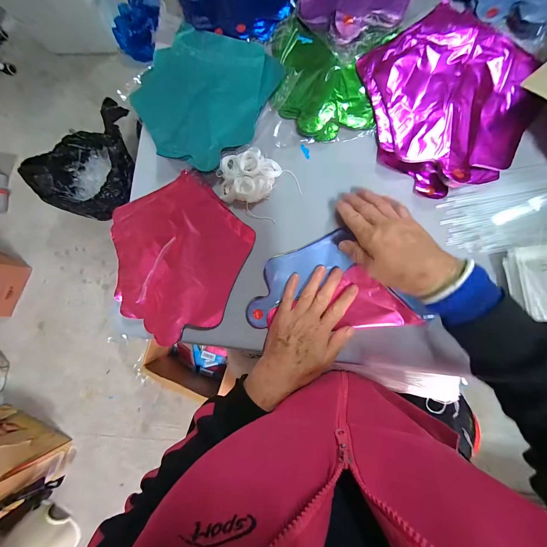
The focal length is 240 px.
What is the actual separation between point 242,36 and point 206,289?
1.366ft

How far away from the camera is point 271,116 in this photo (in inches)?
15.38

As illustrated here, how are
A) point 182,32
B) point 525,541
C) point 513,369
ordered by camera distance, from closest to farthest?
point 525,541 → point 513,369 → point 182,32

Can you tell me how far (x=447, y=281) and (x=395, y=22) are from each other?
1.426 feet

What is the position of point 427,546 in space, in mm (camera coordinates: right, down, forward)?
(79, 140, 124)

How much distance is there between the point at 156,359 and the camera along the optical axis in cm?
83.3

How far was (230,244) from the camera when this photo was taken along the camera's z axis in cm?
38.2

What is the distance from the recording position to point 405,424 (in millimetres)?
276

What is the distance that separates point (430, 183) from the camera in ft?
1.169

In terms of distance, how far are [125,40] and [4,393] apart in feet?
6.301

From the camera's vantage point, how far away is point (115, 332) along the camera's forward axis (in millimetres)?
1183

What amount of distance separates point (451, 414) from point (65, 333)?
62.71 inches

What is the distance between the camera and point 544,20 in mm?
344

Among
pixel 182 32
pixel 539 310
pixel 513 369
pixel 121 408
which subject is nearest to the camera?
pixel 513 369

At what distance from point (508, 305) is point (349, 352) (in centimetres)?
18.4

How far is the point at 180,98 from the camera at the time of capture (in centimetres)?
40.5

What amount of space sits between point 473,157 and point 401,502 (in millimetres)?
425

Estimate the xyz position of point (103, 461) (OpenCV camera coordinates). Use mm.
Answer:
(-774, 856, 1096)

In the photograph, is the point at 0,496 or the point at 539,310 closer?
the point at 539,310

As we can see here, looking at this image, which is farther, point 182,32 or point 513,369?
point 182,32

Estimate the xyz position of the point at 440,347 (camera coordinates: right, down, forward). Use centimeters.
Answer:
(22.8, 10.2, 32.9)

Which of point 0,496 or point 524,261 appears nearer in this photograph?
point 524,261

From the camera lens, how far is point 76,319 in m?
1.230
